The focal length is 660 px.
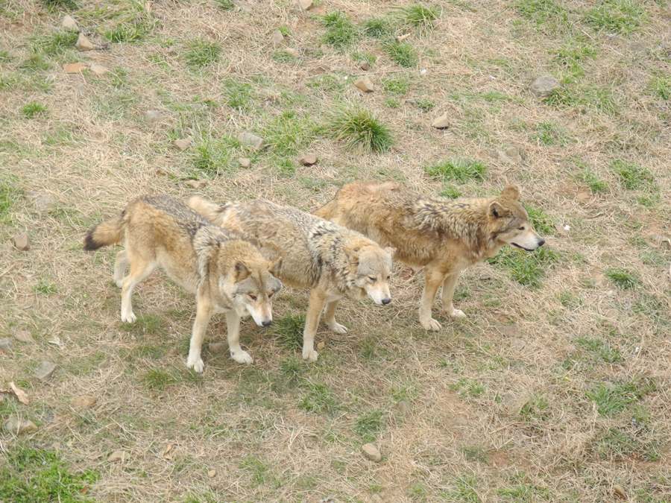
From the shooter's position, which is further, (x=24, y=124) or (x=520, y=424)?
(x=24, y=124)

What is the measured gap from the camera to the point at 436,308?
946 cm

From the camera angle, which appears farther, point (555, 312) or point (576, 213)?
point (576, 213)

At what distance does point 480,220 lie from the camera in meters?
8.70

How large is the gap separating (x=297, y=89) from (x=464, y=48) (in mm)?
3809

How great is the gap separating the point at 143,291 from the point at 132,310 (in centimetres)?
52

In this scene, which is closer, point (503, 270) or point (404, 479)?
point (404, 479)

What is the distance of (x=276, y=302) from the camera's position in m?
9.02

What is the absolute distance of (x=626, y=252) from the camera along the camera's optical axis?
33.0ft

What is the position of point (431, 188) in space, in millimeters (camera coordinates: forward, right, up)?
(10820, 1580, 1045)

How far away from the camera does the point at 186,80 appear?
12203mm

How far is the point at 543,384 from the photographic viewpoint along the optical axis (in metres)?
8.11

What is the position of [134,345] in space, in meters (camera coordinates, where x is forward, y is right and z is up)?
(7.90, -2.42, -1.13)

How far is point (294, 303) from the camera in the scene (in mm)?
9016

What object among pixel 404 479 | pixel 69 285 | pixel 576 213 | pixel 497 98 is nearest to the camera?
pixel 404 479

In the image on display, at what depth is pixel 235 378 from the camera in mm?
7770

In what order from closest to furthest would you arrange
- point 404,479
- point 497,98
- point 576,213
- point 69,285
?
1. point 404,479
2. point 69,285
3. point 576,213
4. point 497,98

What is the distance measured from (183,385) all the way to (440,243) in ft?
12.3

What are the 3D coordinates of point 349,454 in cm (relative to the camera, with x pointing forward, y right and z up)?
(710, 15, -220)

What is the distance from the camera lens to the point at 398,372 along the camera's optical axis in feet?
27.0

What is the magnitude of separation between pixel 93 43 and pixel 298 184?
5.36m

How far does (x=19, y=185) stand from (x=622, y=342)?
8883 millimetres

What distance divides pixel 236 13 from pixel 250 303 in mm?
8287
